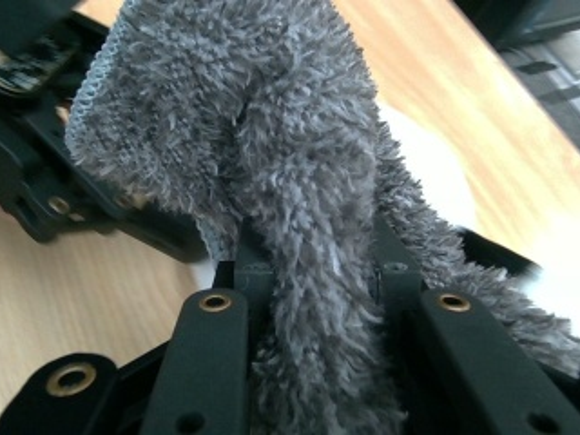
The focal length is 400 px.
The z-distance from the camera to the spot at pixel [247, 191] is 88 mm.
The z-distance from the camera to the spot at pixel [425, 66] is 358 mm.
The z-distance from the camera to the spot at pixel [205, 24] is 85 mm.
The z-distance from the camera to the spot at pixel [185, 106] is 88 mm.
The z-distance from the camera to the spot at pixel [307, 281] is 78 mm.
